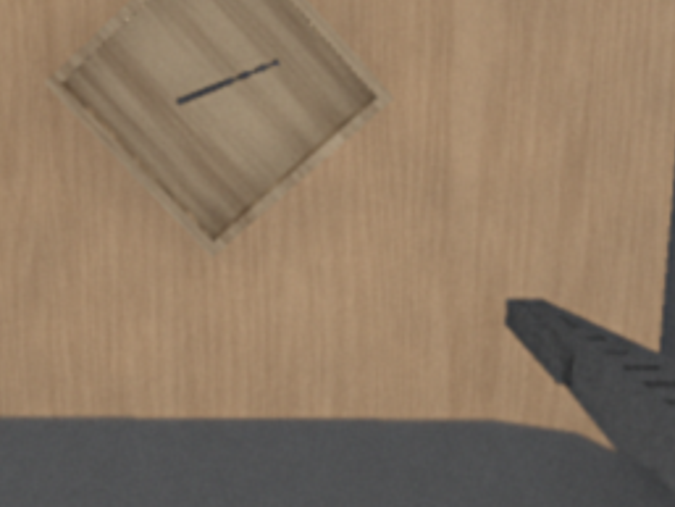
Operator: What distance separates the surface at 85,306 from the camera?
Robot: Looks like 437 mm.
Operator: please estimate depth for the surface at 108,143
Robot: It's 397 mm away.
Operator: i need the depth for the surface at 361,132
Robot: 428 mm, roughly.
Operator: Tell me the distance between the camera and the surface at 657,124.
Robot: That's 449 mm.
